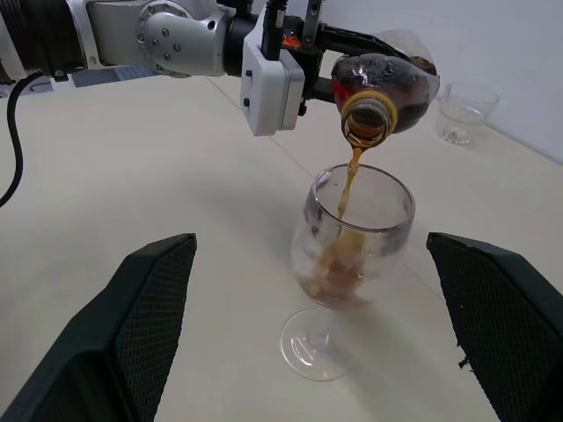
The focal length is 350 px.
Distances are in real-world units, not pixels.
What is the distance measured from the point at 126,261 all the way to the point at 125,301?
0.049 feet

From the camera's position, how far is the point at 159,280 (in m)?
0.07

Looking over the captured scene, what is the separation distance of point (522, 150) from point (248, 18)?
1.798 ft

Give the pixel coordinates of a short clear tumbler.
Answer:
(463, 110)

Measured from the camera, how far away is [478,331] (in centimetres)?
7.8

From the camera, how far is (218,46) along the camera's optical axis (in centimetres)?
24.9

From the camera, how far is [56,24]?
9.16 inches

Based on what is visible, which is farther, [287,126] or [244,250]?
[244,250]

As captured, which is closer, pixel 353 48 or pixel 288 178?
pixel 353 48

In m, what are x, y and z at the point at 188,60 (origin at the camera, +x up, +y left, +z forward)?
(0.110, 0.063, 0.257)

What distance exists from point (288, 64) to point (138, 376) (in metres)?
0.19

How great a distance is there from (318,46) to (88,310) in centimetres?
22.3

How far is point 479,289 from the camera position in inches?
3.06

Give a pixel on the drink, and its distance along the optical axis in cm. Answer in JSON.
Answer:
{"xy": [349, 180], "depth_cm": 21.9}

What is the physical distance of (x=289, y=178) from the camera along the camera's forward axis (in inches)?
19.26

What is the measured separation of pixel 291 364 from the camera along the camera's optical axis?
11.86 inches

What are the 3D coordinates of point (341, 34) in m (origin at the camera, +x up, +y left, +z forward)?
(0.116, -0.045, 0.230)

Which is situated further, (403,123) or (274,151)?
(274,151)

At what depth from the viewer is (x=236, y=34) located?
0.25 metres
